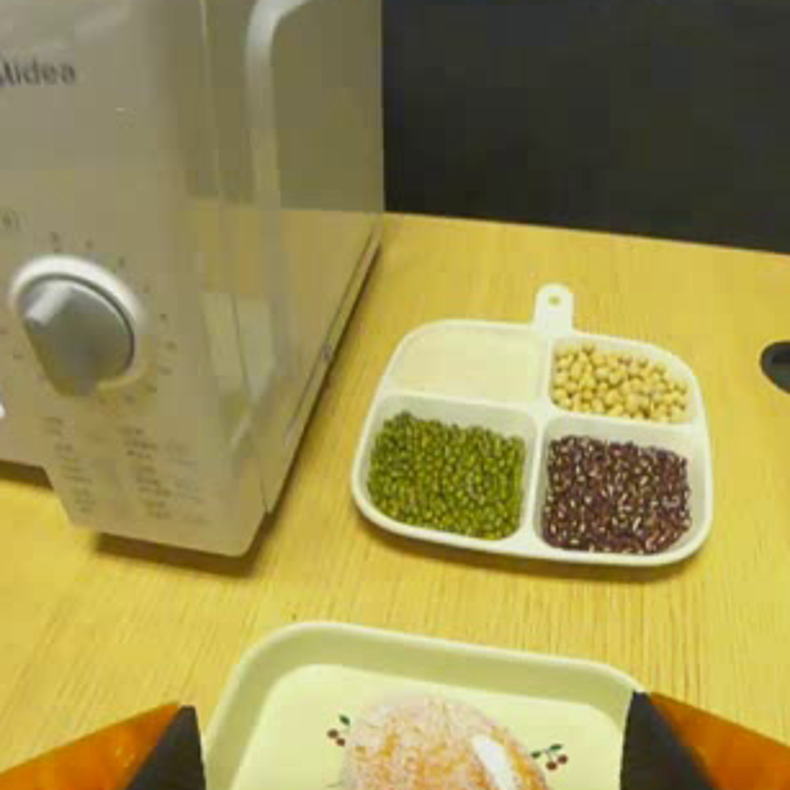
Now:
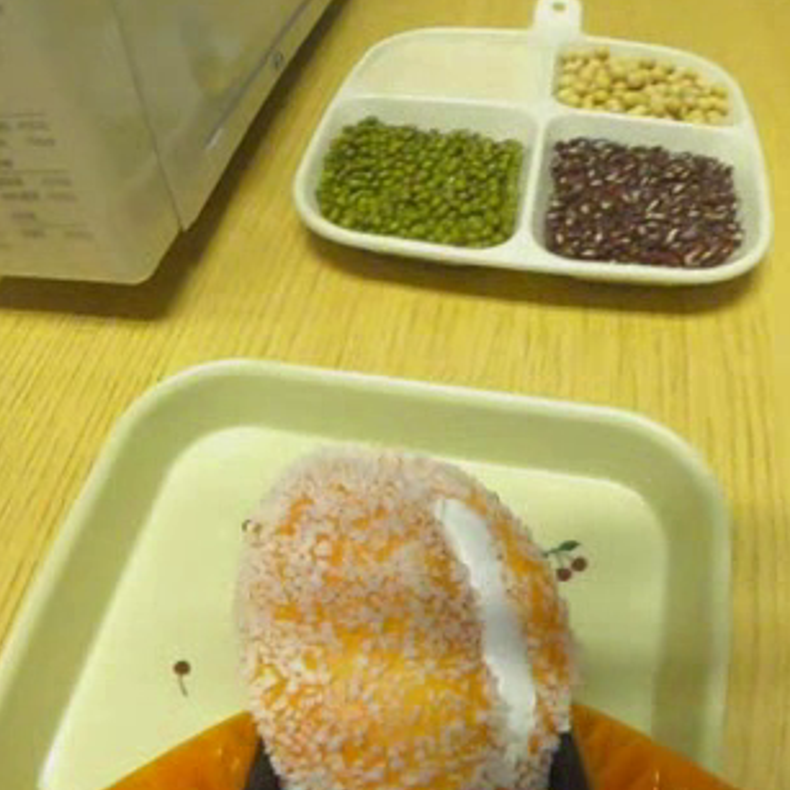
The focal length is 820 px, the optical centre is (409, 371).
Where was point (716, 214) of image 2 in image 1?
[672, 503]
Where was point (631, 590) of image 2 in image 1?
[597, 778]
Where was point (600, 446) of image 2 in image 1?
[578, 683]
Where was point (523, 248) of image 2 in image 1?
[525, 538]
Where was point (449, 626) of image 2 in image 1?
out of view
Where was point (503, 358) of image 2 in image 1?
[508, 620]
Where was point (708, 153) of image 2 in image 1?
[668, 447]
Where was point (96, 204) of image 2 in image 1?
[216, 502]
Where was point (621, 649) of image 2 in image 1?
out of view
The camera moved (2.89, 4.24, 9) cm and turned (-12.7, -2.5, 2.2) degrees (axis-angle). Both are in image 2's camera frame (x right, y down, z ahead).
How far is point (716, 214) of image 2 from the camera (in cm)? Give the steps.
In image 1: (672, 503)
Lens distortion: too large to triangulate
Depth ≈ 25.5 cm
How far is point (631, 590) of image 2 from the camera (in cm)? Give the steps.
In image 1: (597, 778)
Lens distortion: too large to triangulate
Depth ≈ 18.5 cm
